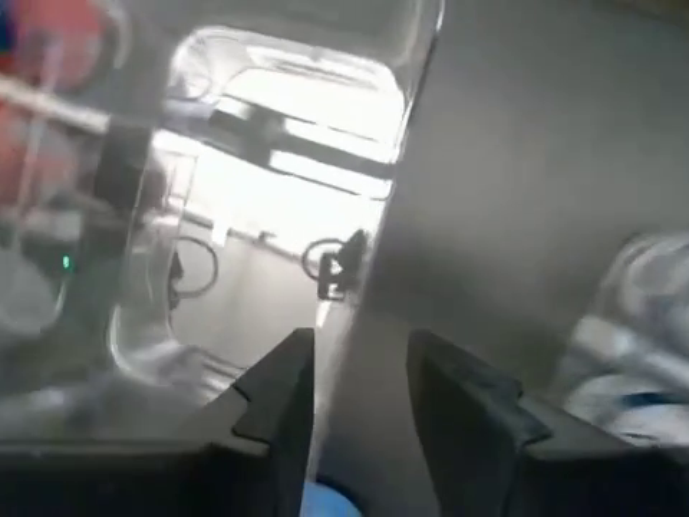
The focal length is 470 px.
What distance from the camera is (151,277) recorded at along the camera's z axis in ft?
0.956

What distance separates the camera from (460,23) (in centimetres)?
26.3

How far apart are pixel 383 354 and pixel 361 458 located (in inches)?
2.61

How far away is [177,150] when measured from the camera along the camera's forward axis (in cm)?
28.4

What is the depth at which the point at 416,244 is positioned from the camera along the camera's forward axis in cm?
27.3

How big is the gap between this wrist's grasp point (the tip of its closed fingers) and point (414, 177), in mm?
178

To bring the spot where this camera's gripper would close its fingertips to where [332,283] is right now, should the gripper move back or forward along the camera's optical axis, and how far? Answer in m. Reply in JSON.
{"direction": "forward", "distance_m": 0.170}

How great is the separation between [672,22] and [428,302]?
7.60 inches

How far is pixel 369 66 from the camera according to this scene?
0.269 meters

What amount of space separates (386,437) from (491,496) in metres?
0.226

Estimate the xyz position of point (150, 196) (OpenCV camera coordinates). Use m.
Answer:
(-0.124, -0.040, 0.288)

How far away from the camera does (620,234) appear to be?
0.261 meters

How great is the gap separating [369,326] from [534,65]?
17.2 cm

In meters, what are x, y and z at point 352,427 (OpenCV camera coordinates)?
(0.004, 0.102, 0.282)

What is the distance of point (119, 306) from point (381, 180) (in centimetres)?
18.6

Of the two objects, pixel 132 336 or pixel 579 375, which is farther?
pixel 132 336

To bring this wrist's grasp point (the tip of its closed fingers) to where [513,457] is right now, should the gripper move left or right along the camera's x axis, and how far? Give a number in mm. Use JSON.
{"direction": "right", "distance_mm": 18}

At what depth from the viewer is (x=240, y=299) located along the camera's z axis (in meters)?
0.286

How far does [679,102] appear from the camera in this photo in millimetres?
254

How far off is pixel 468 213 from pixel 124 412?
10.00 inches

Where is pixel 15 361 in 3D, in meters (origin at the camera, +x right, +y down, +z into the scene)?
(-0.228, 0.071, 0.304)

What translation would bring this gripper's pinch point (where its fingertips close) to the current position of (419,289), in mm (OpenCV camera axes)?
(40, -1, 165)

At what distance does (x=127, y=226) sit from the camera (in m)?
0.291

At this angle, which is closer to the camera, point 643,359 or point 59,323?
point 643,359
